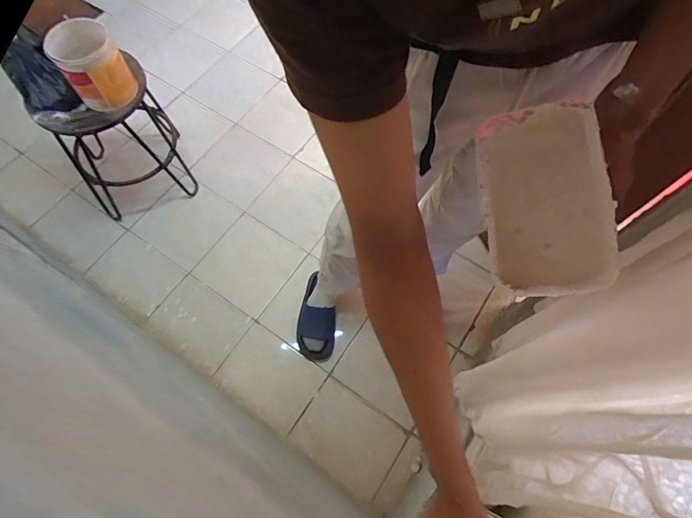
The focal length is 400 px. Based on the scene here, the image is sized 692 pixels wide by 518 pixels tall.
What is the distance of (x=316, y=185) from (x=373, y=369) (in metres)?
0.717

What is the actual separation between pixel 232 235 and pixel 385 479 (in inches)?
36.57

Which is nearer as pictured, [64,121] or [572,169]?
[572,169]

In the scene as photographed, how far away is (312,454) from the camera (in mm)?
1148

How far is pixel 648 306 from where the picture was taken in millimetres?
333

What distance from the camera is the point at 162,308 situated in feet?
4.332

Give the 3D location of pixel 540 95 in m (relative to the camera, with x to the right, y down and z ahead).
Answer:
(0.258, -0.216, 0.528)

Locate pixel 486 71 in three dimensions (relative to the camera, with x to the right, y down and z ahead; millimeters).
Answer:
(179, -239, 508)

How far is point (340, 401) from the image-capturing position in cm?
121.8

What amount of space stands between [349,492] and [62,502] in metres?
0.989

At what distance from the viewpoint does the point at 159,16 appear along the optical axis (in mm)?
2090

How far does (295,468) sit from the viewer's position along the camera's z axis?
44.15 inches

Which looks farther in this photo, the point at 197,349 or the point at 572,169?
the point at 197,349

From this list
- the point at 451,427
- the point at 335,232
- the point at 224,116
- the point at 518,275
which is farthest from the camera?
the point at 224,116

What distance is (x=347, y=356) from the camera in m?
1.259

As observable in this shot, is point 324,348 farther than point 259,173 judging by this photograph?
No

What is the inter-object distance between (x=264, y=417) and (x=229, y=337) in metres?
0.274

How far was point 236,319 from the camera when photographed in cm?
130.9

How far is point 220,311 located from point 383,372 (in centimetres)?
56.8

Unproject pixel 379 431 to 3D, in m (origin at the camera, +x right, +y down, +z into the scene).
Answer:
(0.101, 0.514, 1.187)

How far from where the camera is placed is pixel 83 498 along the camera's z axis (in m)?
0.280

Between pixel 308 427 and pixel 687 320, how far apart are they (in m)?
1.056

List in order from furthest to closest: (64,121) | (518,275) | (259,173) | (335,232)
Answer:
(259,173) → (64,121) → (335,232) → (518,275)
